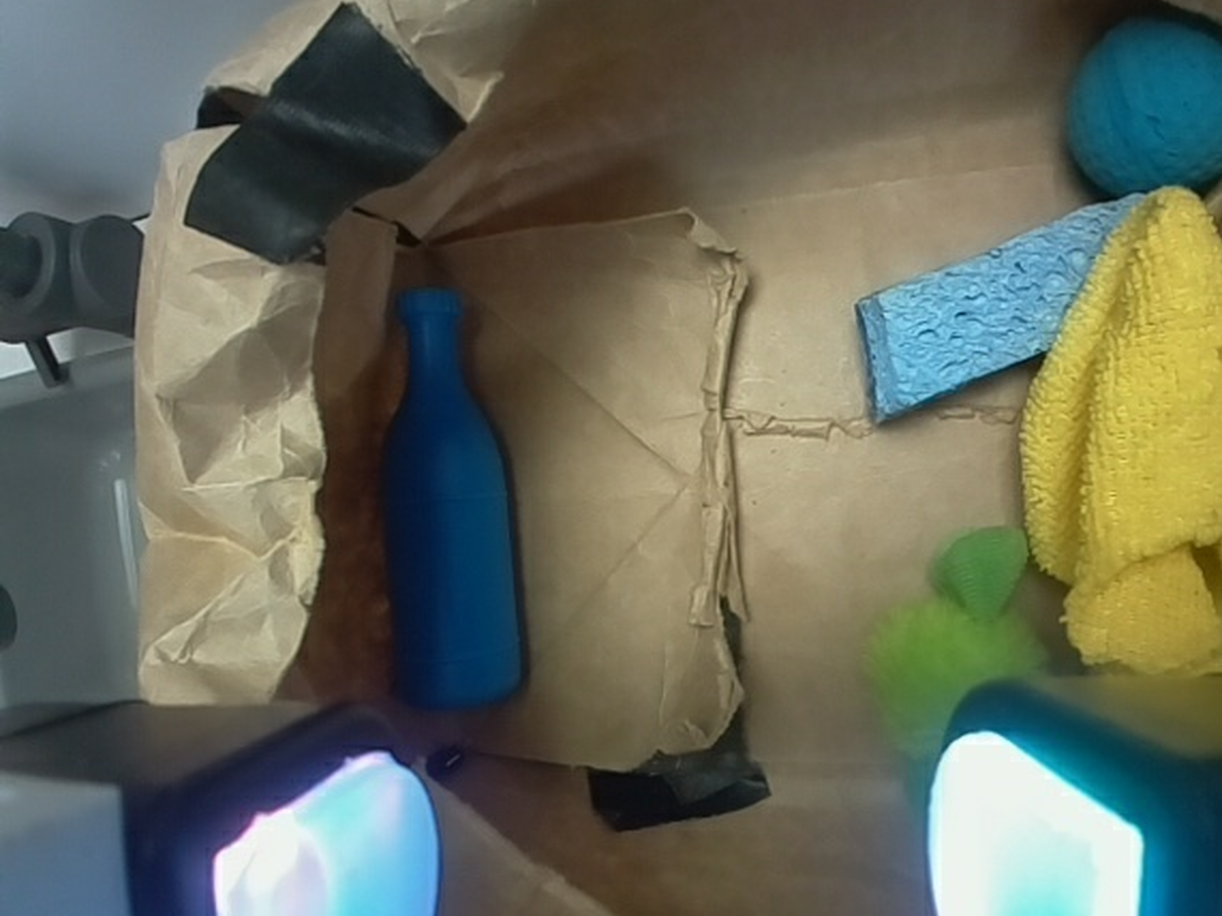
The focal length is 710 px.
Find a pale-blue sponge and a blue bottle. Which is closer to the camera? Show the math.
Pale-blue sponge: at (996, 307), depth: about 15.2 cm
Blue bottle: at (450, 533), depth: about 18.3 cm
Comparison: 15.2 < 18.3
Closer to the camera: pale-blue sponge
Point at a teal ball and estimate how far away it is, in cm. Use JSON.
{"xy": [1158, 103], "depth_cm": 13.7}
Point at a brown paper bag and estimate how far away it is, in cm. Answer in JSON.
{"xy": [223, 510], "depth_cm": 10.8}
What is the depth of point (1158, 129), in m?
0.14
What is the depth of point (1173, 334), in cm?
12.3
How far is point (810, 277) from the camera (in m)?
0.18
